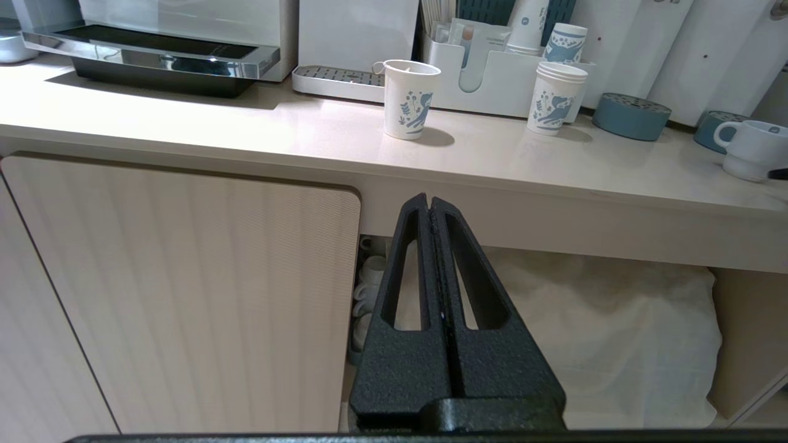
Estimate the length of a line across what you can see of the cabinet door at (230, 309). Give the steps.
Actual span: about 40.2 cm
Opposite edges: (57, 291), (345, 322)
Span in the image = sqrt((345 - 57)^2 + (322 - 291)^2) = 290 px
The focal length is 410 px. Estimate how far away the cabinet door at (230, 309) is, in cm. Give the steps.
Depth = focal length * actual span / span in the image = 410 * 40.2 / 290 = 56.8 cm
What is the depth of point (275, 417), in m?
0.74
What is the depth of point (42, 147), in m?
0.46
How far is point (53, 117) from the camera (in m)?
0.46
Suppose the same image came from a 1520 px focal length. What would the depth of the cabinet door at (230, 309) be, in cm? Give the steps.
Depth = focal length * actual span / span in the image = 1520 * 40.2 / 290 = 210.7 cm
